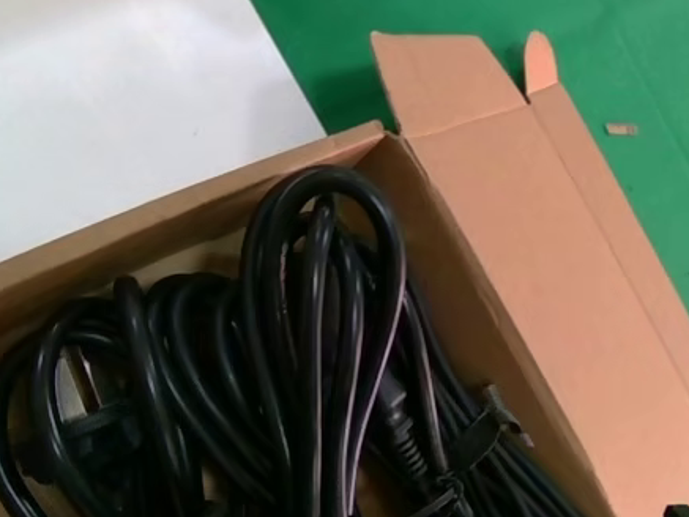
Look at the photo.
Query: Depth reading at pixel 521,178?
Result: 32.7 centimetres.
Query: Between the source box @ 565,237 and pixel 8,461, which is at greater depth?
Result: The source box @ 565,237.
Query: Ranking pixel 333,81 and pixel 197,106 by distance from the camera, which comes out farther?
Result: Pixel 333,81.
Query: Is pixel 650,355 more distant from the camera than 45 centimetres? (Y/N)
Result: N.
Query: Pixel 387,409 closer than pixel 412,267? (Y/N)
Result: Y.
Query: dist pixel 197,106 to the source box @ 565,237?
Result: 20.6 centimetres.
